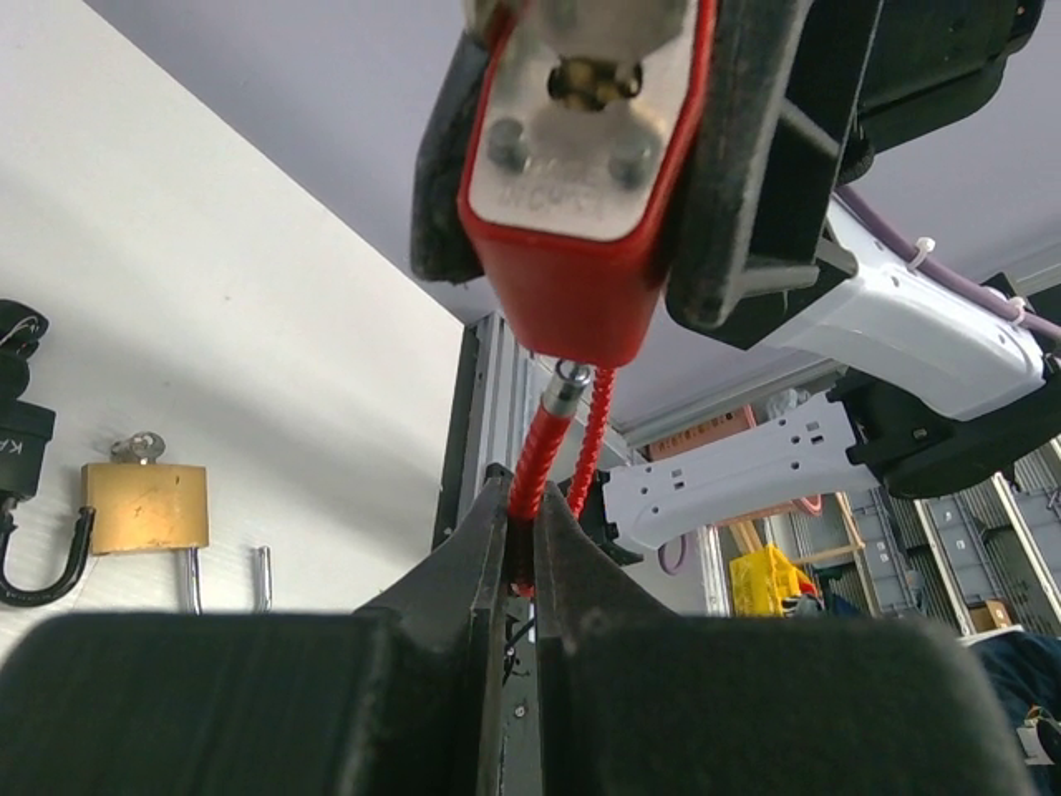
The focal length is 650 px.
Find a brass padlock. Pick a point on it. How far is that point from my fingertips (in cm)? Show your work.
Where the fingertips would meet: pixel (517, 488), depth ≈ 14.9 cm
Brass padlock: pixel (150, 504), depth ≈ 36.9 cm
Forward = object depth − fingertip depth = 36.9 − 14.9 = 22.0 cm
Right of the fingertips ≈ -21.8 cm
Down from the fingertips ≈ 3.8 cm
Straight-line distance = √(forward² + right² + down²) = √(22.0² + (-21.8)² + 3.8²) = 31.2 cm
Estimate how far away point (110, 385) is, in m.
0.394
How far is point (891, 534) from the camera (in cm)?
360.8
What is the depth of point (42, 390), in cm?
36.2
